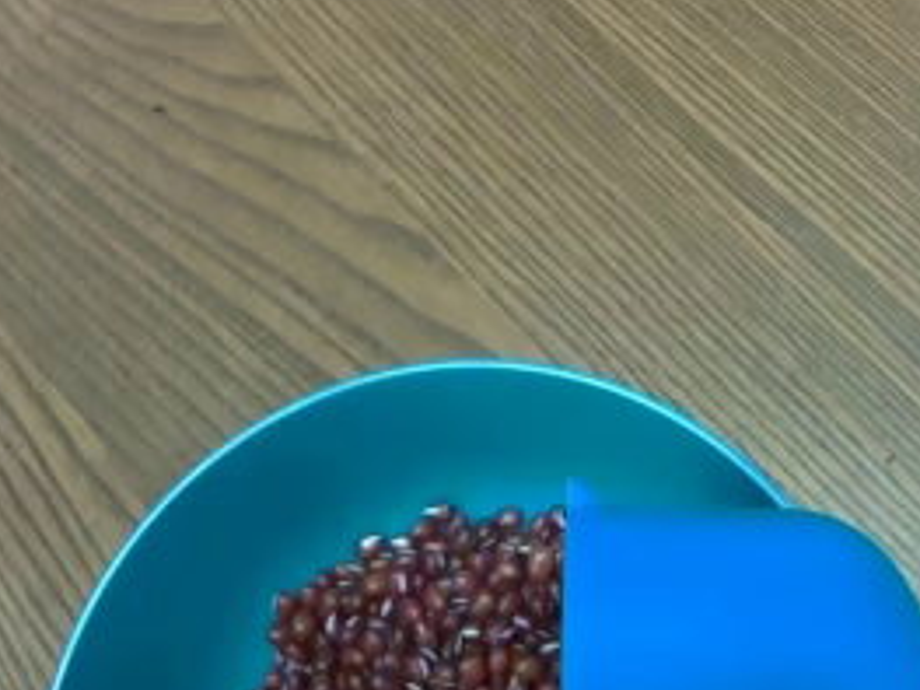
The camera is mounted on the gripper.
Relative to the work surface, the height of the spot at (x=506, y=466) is 7cm.
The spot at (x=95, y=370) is 0cm above the work surface.
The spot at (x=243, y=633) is 6cm above the work surface.
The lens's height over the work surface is 32cm.
